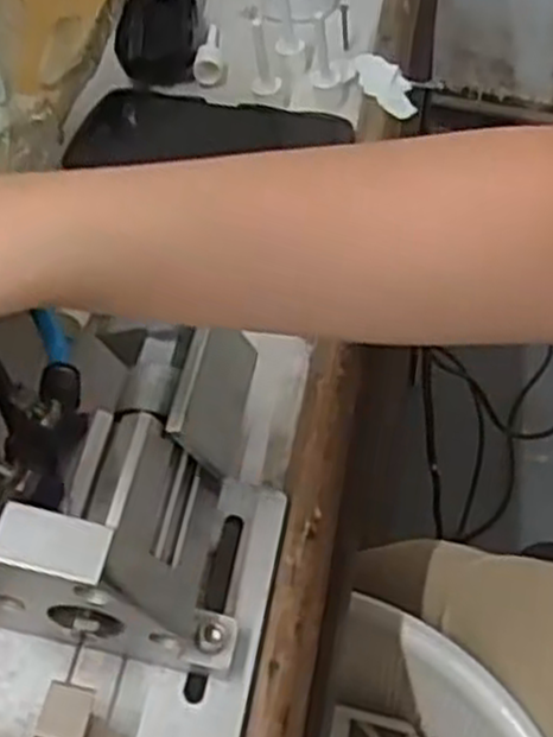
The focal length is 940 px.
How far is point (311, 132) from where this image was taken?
0.585m

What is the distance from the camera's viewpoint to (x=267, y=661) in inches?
14.85

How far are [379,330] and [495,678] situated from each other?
0.315m

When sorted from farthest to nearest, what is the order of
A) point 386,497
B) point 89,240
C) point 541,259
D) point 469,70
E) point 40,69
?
point 469,70 > point 386,497 > point 40,69 > point 541,259 > point 89,240

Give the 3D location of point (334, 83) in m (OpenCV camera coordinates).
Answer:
(0.036, -0.180, 0.585)

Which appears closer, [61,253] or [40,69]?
[61,253]

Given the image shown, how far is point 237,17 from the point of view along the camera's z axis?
679mm

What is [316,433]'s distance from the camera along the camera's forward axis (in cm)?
43.8

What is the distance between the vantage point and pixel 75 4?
0.405 m

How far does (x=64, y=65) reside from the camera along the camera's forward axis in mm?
388

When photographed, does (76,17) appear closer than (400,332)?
No

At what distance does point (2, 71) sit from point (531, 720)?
0.426 meters

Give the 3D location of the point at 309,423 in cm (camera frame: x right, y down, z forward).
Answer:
(1.5, 2.5, 44.0)

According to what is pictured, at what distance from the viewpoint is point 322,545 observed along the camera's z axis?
41.1 cm

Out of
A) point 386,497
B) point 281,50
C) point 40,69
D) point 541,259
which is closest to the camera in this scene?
point 541,259

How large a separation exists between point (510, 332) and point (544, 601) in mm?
320

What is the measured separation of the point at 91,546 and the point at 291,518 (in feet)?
0.396

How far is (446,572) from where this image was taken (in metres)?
0.630

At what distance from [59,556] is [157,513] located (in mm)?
44

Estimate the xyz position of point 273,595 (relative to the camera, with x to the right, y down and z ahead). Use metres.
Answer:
(-0.001, 0.093, 0.394)

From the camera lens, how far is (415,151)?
0.301 m

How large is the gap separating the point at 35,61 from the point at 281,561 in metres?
0.233

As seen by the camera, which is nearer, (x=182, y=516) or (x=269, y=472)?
(x=182, y=516)
